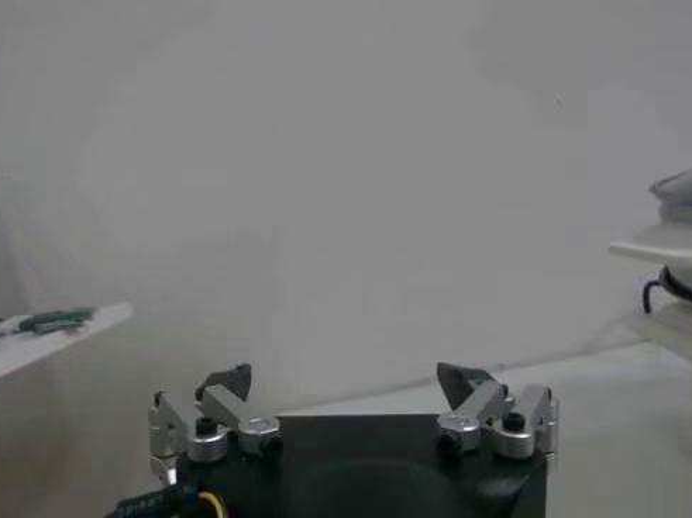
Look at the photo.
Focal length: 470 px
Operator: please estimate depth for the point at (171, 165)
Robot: Around 62.3 cm
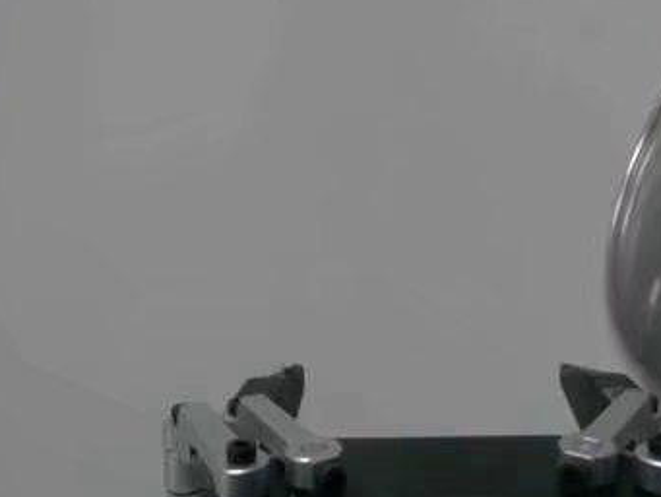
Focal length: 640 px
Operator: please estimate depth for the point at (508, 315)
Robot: Around 57.2 cm
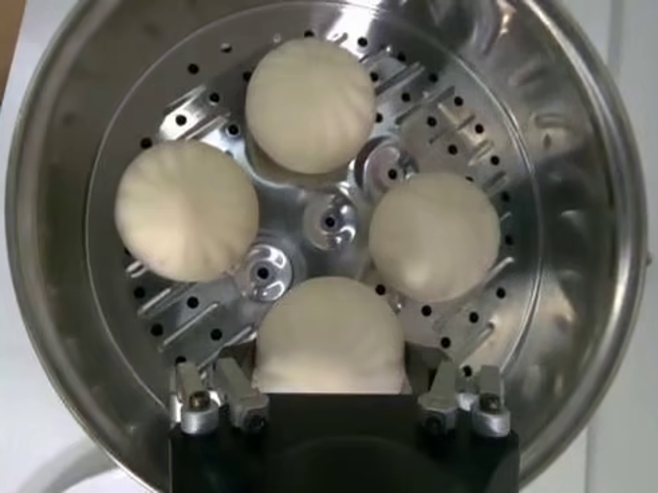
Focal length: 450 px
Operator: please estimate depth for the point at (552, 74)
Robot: Around 23.8 cm
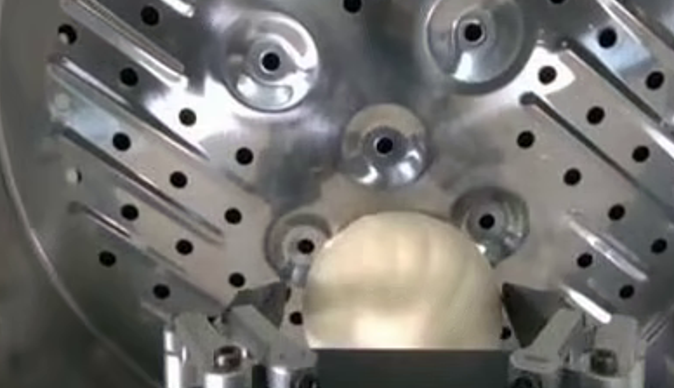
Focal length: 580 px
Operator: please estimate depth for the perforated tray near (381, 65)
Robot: Around 20.4 cm
